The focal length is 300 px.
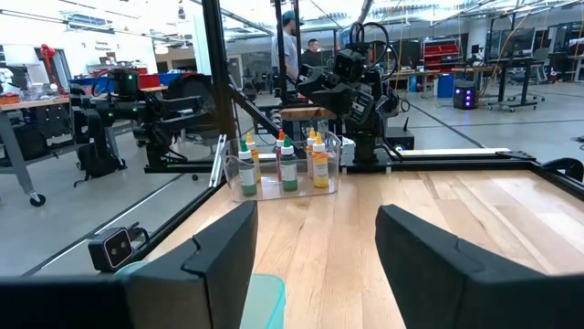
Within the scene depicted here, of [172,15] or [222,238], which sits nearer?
[222,238]

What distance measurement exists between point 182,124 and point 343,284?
677mm

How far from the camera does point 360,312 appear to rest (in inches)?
12.68

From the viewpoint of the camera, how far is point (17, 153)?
293.5cm

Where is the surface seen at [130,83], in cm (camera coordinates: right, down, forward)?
(-47.2, -23.4, 86.5)

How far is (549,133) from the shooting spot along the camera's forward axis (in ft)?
12.334

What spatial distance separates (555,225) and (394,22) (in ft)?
16.336

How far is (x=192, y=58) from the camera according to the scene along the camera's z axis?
5.025 m

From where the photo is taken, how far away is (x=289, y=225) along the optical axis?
0.519 meters

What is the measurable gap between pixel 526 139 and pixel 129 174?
497.7 centimetres

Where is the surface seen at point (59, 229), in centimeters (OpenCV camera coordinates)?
(-190.6, 54.7, 242.0)

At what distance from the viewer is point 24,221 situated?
2632mm

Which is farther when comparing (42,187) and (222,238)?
(42,187)

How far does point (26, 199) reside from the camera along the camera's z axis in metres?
3.121

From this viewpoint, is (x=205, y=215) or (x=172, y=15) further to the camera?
(x=172, y=15)

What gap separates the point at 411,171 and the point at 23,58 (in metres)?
4.267

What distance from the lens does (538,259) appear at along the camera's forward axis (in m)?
0.379

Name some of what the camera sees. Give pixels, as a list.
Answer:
- transparent bin (301, 192)
